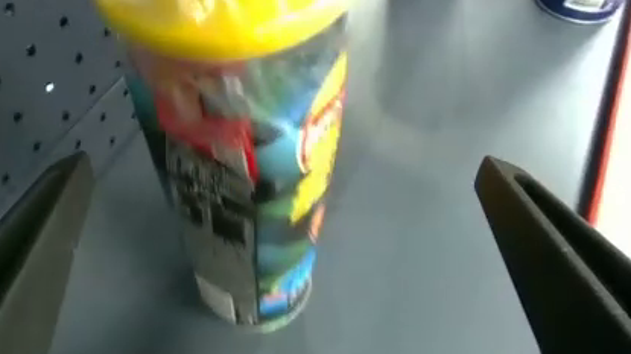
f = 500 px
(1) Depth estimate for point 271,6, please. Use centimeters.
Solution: ~11.5 cm
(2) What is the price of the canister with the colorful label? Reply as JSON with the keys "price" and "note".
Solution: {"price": null, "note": "The price can't be told from this photo."}
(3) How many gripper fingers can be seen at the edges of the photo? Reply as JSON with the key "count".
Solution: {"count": 2}
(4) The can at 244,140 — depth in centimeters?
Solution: ~14.4 cm
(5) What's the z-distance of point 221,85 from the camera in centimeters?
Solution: ~12.7 cm
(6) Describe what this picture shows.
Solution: A canister with a yellow top and a colorful label stands on a gray shelf near a panel with small holes, with part of a dark blue container at the top right.
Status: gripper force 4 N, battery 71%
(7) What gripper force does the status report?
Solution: The reported gripper force is 4 N.
